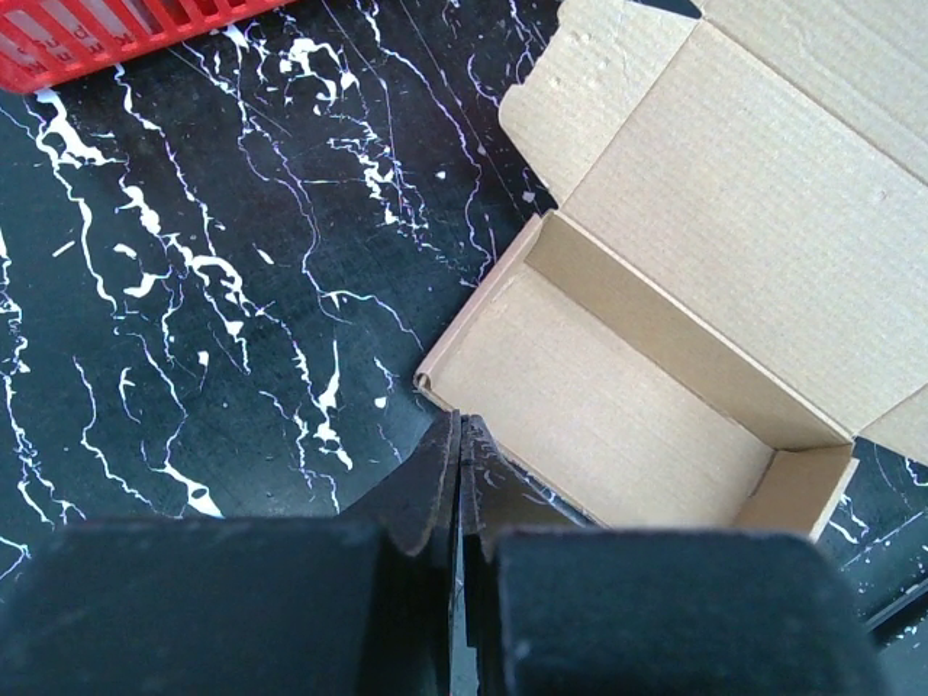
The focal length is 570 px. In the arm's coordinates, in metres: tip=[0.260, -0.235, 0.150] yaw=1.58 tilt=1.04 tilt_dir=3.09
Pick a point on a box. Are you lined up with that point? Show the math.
Box: at (682, 347)
Spot straight below the gripper: (431, 437)
Error right in the picture ≈ 0.120 m
Error up in the picture ≈ 0.045 m
Picture right, in the arm's axes = (cos(yaw), sin(yaw)) = (cos(1.58), sin(1.58)) = (-0.009, 1.000)
Picture up, in the arm's axes = (-sin(yaw), cos(yaw)) = (-1.000, -0.009)
Move = error right · picture right + error up · picture up = 0.120 · (-0.009, 1.000) + 0.045 · (-1.000, -0.009) = (-0.046, 0.120) m
New position = tip + move = (0.260, -0.235) + (-0.046, 0.120) = (0.214, -0.115) m
Distance to move = √((-0.046)² + 0.120²) = 0.129 m
Lined up (within 0.02 m)? 0.129 ≥ 0.02, so no
